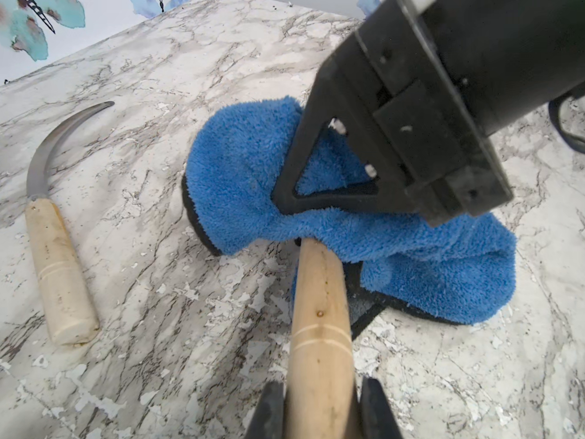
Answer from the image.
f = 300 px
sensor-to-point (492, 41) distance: 8 cm
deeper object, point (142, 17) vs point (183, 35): point (142, 17)
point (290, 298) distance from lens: 21 cm
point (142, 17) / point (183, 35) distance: 14 cm
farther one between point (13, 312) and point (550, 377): point (13, 312)
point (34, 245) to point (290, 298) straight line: 18 cm
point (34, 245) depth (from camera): 22 cm
